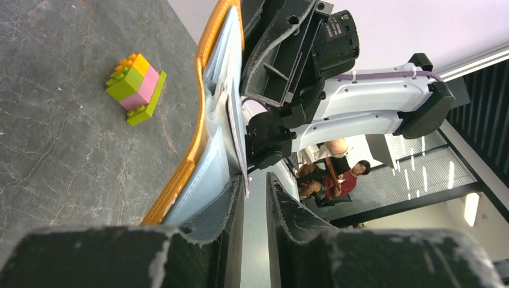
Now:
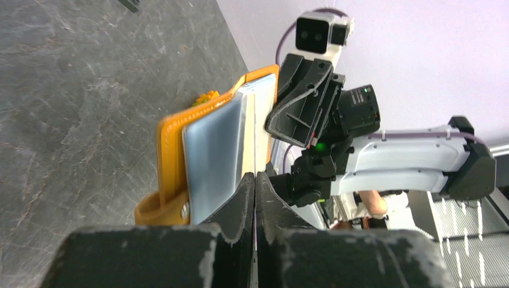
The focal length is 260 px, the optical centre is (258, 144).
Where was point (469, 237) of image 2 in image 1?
[415, 155]
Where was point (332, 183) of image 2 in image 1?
[293, 141]
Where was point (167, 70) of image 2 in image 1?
[61, 33]
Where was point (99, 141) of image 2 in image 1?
out of view
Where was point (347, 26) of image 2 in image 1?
out of view
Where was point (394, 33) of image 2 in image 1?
out of view
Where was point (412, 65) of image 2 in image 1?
out of view
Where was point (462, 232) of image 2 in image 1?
[409, 152]
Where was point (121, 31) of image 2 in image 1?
out of view
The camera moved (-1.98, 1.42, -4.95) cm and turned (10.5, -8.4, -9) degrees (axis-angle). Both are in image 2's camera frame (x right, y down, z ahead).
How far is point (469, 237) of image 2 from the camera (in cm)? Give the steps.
In image 1: (415, 155)
Lens distortion: small
Corrected for the turn = (415, 155) rotated by (-10.5, 8.4, 9) degrees = (471, 239)
Parallax in x = 471 - 469 = 2 px, too small to triangulate
Depth ≈ 382.1 cm
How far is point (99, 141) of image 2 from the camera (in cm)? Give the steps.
In image 1: out of view, so can't triangulate
Depth ≈ 24.4 cm
